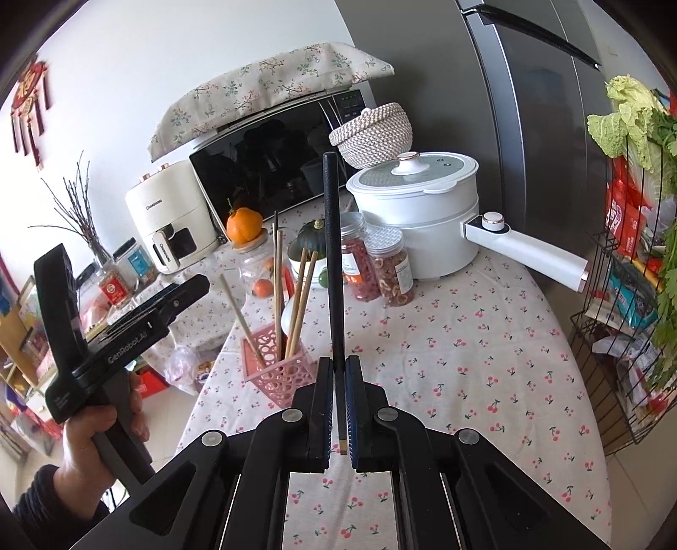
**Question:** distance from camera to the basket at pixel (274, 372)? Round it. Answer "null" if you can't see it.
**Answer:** 28 centimetres

